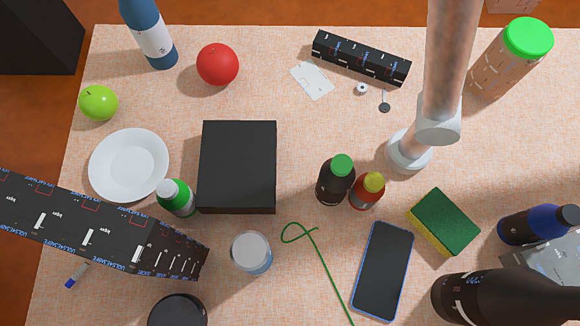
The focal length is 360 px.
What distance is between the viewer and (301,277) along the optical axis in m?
0.584

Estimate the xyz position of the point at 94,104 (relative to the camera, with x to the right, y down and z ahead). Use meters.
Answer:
(-0.342, -0.103, 0.626)

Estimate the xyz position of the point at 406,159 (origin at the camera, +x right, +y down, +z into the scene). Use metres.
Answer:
(0.203, -0.006, 0.619)

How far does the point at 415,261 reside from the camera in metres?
0.595

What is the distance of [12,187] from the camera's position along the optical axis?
0.359m

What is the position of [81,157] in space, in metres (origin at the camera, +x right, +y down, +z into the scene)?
(-0.381, -0.010, 0.652)

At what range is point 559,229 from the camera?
49.9cm

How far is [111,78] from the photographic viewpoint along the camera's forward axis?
2.326 feet

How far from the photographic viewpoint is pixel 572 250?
540 mm

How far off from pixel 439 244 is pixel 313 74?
0.391 meters

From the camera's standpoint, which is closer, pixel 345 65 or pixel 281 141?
pixel 281 141

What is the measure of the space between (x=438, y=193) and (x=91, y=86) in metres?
0.631

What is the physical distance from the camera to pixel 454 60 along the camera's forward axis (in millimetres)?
368

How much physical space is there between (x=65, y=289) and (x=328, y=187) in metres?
0.453

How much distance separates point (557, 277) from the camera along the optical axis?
527 millimetres

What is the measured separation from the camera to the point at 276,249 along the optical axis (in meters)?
0.599

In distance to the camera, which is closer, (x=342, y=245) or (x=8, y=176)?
(x=8, y=176)

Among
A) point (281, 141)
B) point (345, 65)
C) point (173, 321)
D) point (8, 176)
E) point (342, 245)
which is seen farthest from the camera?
point (345, 65)

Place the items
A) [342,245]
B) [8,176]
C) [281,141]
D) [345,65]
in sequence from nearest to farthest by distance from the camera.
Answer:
[8,176]
[342,245]
[281,141]
[345,65]

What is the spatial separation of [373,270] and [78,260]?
48.6 centimetres

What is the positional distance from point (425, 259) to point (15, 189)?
1.876 ft

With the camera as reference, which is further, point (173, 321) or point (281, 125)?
point (281, 125)

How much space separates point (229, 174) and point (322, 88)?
0.853 feet
